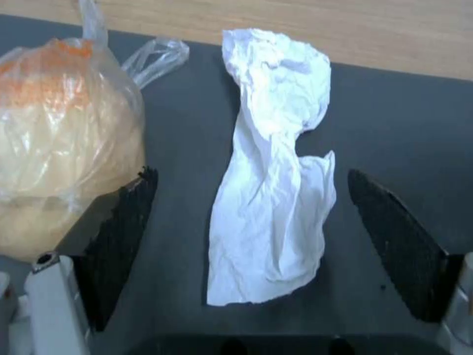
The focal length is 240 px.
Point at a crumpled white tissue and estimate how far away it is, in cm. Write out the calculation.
Location: (273, 167)
Edges: (228, 166), (333, 174)
Span in the image = sqrt((333 - 228)^2 + (174 - 166)^2) = 105 px
True span: about 6.6 cm
Depth = focal length * true span / span in the image = 240 * 6.6 / 105 = 15.1 cm
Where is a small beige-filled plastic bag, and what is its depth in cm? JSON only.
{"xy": [58, 138], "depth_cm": 9.4}
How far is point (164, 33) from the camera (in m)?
0.229
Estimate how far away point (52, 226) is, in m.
0.096
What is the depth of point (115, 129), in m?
0.109
